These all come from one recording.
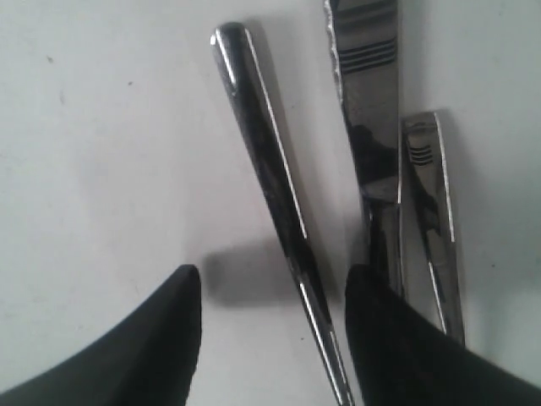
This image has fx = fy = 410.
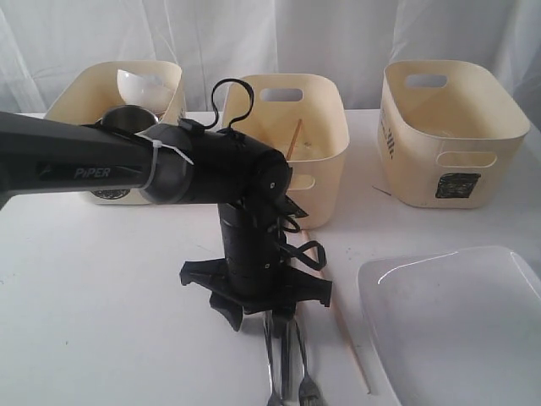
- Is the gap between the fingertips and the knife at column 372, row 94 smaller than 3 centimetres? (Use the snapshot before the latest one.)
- nope
